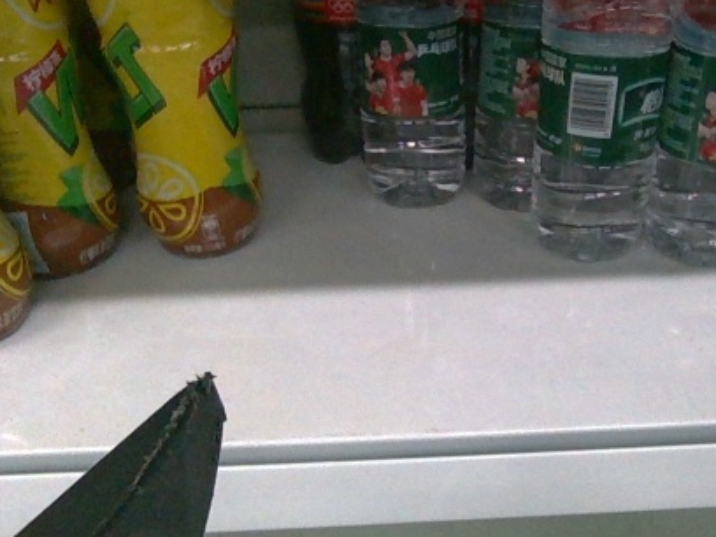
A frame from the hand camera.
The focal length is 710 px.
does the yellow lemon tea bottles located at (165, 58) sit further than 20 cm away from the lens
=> yes
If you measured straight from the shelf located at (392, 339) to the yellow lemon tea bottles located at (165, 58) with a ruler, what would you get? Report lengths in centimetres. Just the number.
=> 17.1
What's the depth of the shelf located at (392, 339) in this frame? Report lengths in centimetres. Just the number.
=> 33.8
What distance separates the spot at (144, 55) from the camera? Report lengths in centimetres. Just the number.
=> 34.2
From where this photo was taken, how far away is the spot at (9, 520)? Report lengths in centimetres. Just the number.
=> 28.6
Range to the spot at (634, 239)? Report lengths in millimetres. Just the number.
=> 377
